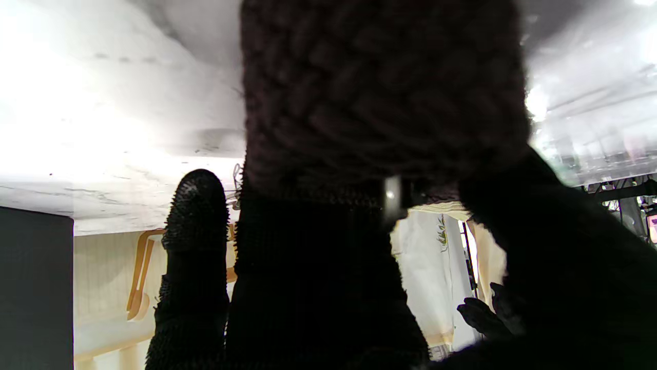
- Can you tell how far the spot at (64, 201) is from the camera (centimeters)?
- 17.3 cm
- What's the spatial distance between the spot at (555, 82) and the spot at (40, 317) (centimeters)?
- 31.4 cm
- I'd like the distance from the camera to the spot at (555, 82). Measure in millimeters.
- 96 mm
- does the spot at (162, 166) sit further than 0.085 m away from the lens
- Yes
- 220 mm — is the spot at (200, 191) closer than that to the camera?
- Yes
